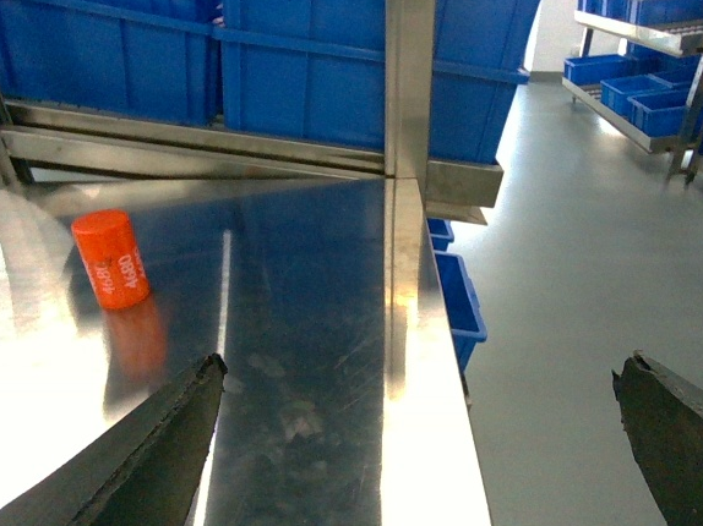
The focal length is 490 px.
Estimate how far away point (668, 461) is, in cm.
8.7
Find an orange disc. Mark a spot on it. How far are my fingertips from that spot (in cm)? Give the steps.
Where the fingertips would meet: at (416, 370), depth ≈ 10.1 cm
Orange disc: at (104, 239), depth ≈ 42.9 cm
Ahead = object depth − fingertip depth = 42.9 − 10.1 = 32.8 cm
Right of the fingertips ≈ -24.3 cm
Down from the fingertips ≈ -4.1 cm
Total distance = √(ahead² + right² + down²) = √(32.8² + (-24.3)² + (-4.1)²) = 41.0 cm
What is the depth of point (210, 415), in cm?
9.8
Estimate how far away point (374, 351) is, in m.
0.414
